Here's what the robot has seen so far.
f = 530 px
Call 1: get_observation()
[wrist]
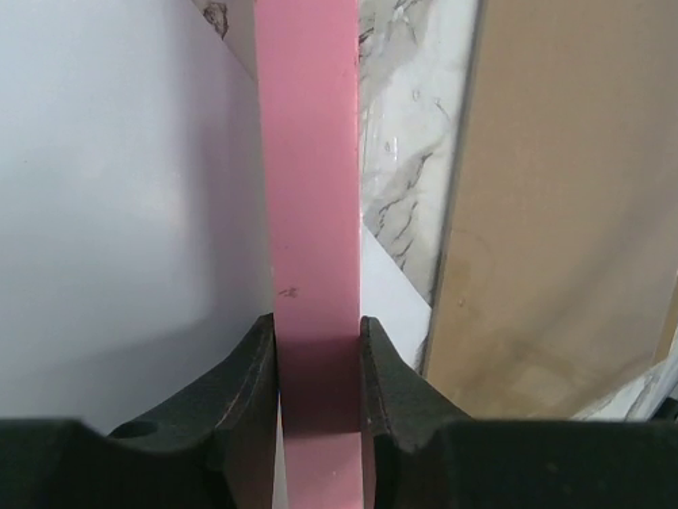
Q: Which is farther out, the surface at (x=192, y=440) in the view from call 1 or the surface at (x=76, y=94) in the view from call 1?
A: The surface at (x=76, y=94) in the view from call 1.
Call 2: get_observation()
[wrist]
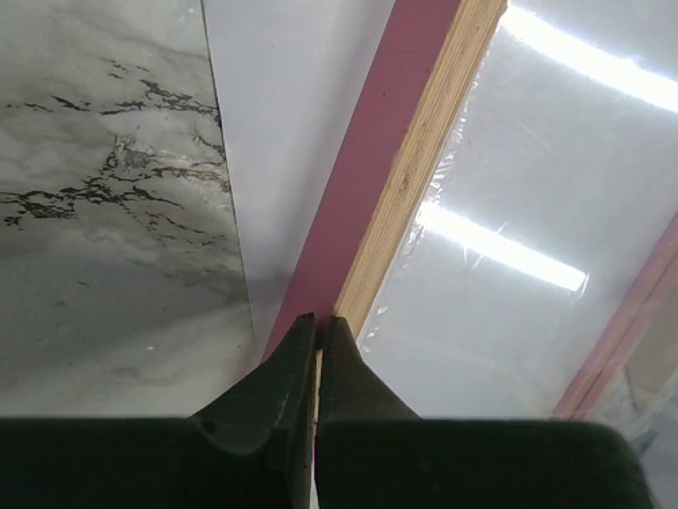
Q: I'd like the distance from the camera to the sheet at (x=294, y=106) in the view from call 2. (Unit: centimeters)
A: 13.1 cm.
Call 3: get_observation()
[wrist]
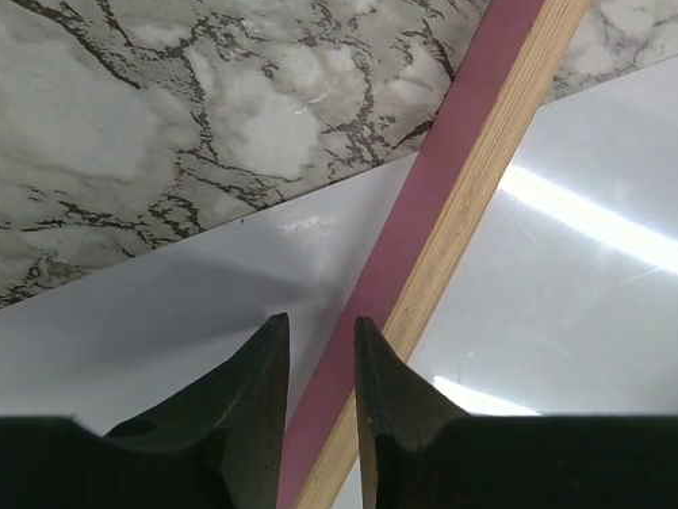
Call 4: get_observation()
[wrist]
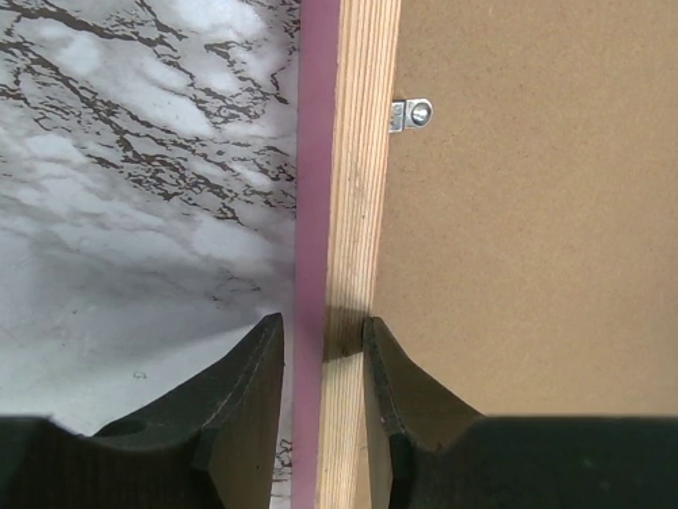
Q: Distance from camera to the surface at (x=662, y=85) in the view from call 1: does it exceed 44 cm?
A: No.
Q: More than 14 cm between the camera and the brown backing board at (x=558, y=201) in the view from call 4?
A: Yes.
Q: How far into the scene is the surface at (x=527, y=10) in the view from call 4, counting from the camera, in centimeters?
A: 14.5 cm.
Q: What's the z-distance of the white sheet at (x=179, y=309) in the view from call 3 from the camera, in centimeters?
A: 14.2 cm.
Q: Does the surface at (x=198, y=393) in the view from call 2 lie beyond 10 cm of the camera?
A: Yes.
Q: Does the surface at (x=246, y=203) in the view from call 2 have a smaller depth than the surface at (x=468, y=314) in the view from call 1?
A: Yes.
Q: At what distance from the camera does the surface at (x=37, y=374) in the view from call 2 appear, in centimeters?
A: 12.4 cm.
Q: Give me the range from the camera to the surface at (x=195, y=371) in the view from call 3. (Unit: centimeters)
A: 15.1 cm.
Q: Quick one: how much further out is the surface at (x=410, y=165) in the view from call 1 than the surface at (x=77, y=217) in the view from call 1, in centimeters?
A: 6.0 cm.
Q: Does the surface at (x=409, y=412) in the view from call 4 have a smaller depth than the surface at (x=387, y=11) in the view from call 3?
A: Yes.
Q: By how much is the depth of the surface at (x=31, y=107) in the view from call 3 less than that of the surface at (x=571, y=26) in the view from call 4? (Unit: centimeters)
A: 4.4 cm.
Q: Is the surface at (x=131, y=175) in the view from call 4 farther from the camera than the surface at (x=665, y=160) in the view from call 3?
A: No.
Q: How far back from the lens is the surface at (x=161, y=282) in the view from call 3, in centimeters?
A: 13.7 cm.
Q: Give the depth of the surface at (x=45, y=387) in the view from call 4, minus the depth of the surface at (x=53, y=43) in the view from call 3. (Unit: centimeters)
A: 2.7 cm.
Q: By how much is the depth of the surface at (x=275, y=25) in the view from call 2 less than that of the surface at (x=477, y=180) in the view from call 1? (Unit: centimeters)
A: 7.8 cm.
